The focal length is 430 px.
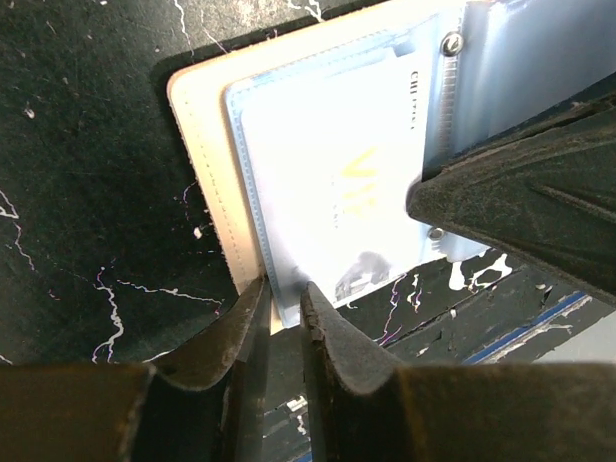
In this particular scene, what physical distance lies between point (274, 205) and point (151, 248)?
38 millimetres

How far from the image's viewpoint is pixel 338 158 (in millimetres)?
125

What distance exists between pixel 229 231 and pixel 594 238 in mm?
103

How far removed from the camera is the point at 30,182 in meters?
0.098

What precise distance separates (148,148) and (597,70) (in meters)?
0.147

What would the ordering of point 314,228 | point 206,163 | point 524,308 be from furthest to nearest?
point 524,308, point 314,228, point 206,163

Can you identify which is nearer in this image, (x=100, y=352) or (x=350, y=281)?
(x=100, y=352)

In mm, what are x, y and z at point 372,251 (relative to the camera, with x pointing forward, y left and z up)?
(153, -23, -7)

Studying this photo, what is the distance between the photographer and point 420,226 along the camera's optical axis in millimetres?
156

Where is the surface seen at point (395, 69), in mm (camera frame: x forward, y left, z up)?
(117, -23, 43)

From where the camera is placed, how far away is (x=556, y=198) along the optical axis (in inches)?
4.69

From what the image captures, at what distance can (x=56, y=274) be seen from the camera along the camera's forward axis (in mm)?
114

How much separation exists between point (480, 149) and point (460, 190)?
1.4cm

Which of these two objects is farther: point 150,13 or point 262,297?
point 262,297

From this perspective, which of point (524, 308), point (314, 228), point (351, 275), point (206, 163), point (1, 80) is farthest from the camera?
point (524, 308)

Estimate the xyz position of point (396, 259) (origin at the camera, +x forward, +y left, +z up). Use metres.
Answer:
(0.162, -0.033, -0.011)

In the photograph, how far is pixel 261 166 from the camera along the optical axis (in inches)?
4.56

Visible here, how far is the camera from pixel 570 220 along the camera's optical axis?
0.123 metres

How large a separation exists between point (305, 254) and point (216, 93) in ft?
0.196

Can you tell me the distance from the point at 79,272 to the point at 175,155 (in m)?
0.043

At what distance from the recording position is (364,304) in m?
0.185

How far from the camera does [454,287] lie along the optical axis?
211mm

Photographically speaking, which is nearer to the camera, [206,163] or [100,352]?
[206,163]
